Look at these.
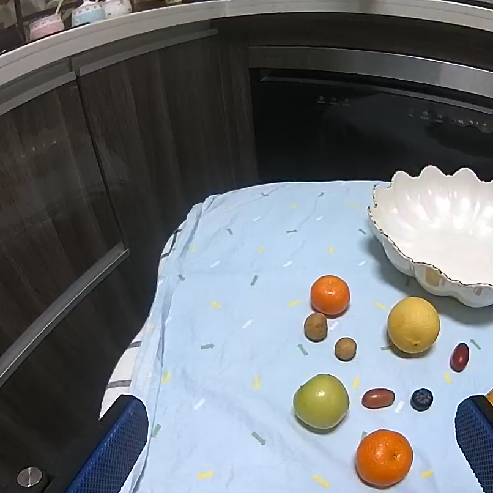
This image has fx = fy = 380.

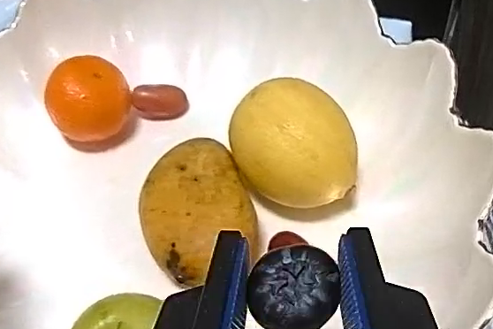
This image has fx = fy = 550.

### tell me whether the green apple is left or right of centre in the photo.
Left.

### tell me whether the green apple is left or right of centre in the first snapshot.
Right.

